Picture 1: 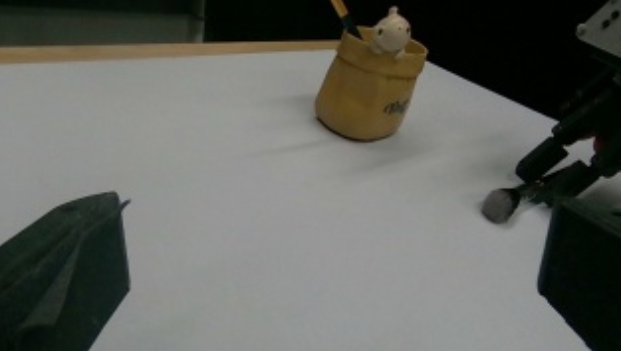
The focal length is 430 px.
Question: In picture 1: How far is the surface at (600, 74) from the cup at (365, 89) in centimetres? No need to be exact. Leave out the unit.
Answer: 18

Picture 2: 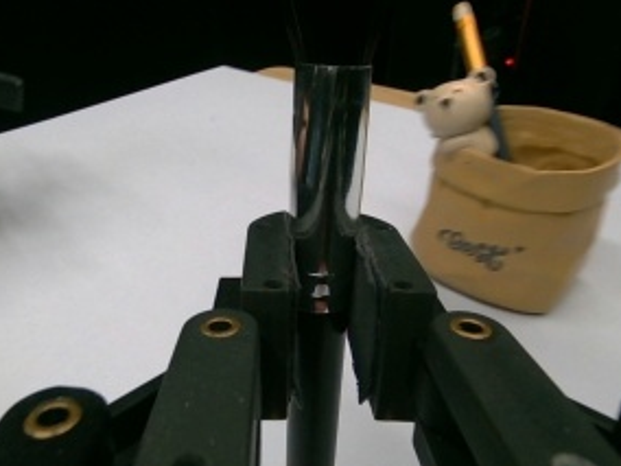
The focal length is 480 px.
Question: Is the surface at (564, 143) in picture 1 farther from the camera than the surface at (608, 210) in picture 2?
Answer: Yes.

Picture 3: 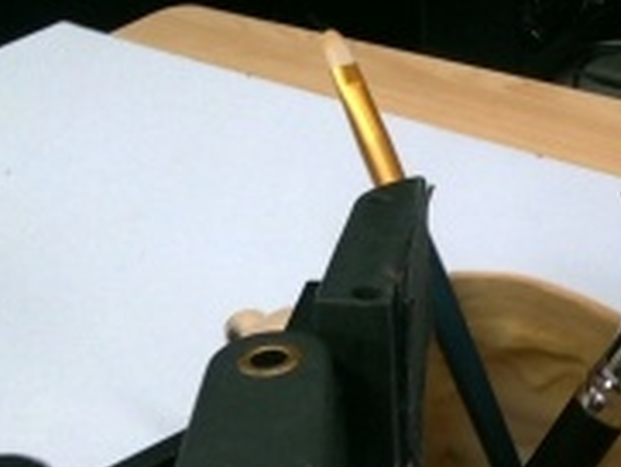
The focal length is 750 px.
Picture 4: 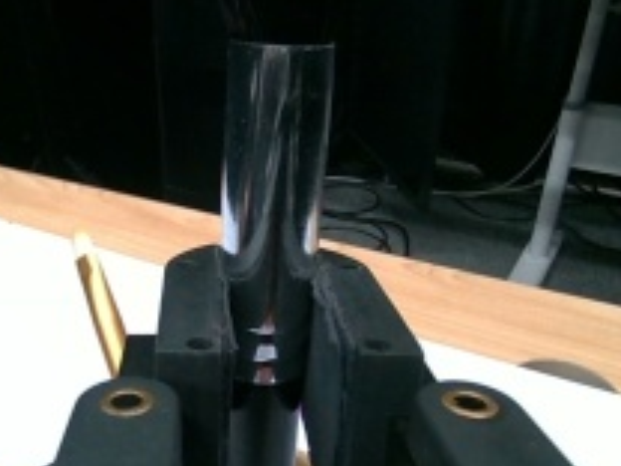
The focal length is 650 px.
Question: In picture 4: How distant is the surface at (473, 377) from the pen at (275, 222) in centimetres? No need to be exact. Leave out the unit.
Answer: 23

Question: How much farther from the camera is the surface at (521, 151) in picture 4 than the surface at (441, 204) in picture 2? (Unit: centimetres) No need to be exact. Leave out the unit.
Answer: 155

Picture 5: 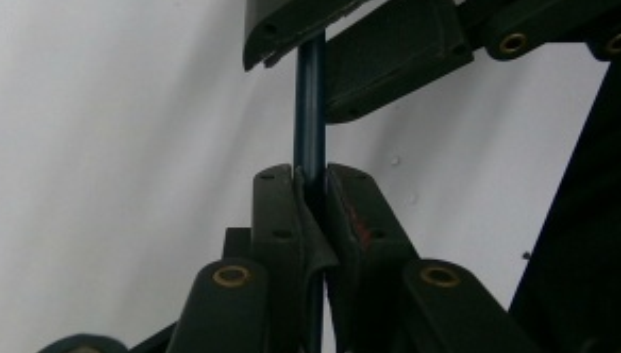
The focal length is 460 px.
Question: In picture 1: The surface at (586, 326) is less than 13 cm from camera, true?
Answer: Yes.

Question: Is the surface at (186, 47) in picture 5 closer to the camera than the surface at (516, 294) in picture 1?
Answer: Yes.

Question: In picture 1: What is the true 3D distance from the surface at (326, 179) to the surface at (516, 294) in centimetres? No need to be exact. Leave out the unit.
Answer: 14

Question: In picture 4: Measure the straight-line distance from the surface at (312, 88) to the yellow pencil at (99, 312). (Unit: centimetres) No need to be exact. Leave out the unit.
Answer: 9

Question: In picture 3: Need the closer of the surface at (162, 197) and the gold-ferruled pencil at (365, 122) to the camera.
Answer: gold-ferruled pencil at (365, 122)

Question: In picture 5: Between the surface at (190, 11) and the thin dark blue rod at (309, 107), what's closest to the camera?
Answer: thin dark blue rod at (309, 107)

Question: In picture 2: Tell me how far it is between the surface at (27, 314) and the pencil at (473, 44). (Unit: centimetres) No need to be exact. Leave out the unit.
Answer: 27

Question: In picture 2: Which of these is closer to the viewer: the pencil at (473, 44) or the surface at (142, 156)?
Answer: pencil at (473, 44)

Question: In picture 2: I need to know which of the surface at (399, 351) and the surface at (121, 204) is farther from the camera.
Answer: surface at (121, 204)

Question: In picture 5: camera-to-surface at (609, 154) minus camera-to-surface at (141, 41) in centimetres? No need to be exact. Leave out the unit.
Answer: 3

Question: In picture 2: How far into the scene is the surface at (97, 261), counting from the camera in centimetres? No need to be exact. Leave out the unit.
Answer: 29

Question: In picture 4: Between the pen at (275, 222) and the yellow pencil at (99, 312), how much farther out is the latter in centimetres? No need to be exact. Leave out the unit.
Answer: 7

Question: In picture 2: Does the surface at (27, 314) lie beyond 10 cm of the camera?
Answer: Yes.

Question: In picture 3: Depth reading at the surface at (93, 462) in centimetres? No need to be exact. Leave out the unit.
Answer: 26

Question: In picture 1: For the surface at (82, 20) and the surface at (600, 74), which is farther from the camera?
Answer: surface at (82, 20)

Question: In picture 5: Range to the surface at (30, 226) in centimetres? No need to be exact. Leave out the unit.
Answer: 15

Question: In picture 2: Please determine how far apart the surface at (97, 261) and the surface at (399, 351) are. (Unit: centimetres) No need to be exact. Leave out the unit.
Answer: 26

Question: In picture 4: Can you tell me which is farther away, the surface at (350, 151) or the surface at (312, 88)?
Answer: surface at (350, 151)

